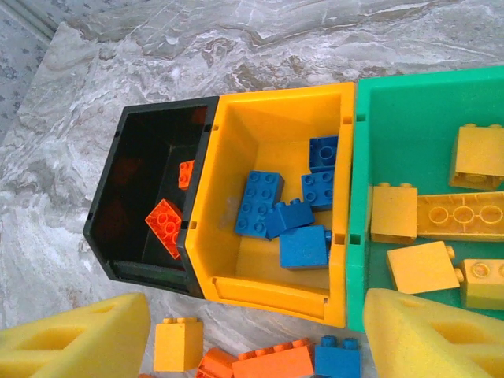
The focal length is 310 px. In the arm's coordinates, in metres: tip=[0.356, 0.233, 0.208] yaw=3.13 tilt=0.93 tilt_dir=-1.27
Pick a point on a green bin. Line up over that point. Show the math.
Green bin: at (409, 102)
Going straight down, the gripper lands at: (337, 317)
Gap right in the picture ≈ 0.076 m
Gap up in the picture ≈ 0.146 m
Picture right, in the arm's axes = (cos(yaw), sin(yaw)) = (cos(3.13), sin(3.13)) = (-1.000, 0.012)
Picture up, in the arm's axes = (-sin(yaw), cos(yaw)) = (-0.012, -1.000)
Move = gap right × picture right + gap up × picture up = 0.076 × (-1.000, 0.012) + 0.146 × (-0.012, -1.000) = (-0.078, -0.145) m
Target = tip + move = (0.356, 0.233) + (-0.078, -0.145) = (0.278, 0.088) m
Length of the move = √((-0.078)² + (-0.145)²) = 0.165 m
Lined up already (within 0.02 m)? 0.165 ≥ 0.02, so no
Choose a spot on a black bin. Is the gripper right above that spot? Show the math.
Black bin: at (106, 213)
Going straight down, the gripper lands at: (337, 317)
Gap right in the picture ≈ -0.208 m
Gap up in the picture ≈ 0.102 m
Picture right, in the arm's axes = (cos(yaw), sin(yaw)) = (cos(3.13), sin(3.13)) = (-1.000, 0.012)
Picture up, in the arm's axes = (-sin(yaw), cos(yaw)) = (-0.012, -1.000)
Move = gap right × picture right + gap up × picture up = -0.208 × (-1.000, 0.012) + 0.102 × (-0.012, -1.000) = (0.207, -0.104) m
Target = tip + move = (0.356, 0.233) + (0.207, -0.104) = (0.563, 0.129) m
Length of the move = √(0.207² + (-0.104)²) = 0.232 m
Lined up (within 0.02 m)? 0.232 ≥ 0.02, so no
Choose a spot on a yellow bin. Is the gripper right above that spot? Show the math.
Yellow bin: at (236, 142)
Going straight down, the gripper lands at: (337, 317)
Gap right in the picture ≈ -0.072 m
Gap up in the picture ≈ 0.155 m
Picture right, in the arm's axes = (cos(yaw), sin(yaw)) = (cos(3.13), sin(3.13)) = (-1.000, 0.012)
Picture up, in the arm's axes = (-sin(yaw), cos(yaw)) = (-0.012, -1.000)
Move = gap right × picture right + gap up × picture up = -0.072 × (-1.000, 0.012) + 0.155 × (-0.012, -1.000) = (0.070, -0.156) m
Target = tip + move = (0.356, 0.233) + (0.070, -0.156) = (0.426, 0.077) m
Length of the move = √(0.070² + (-0.156)²) = 0.171 m
Lined up (within 0.02 m)? 0.171 ≥ 0.02, so no
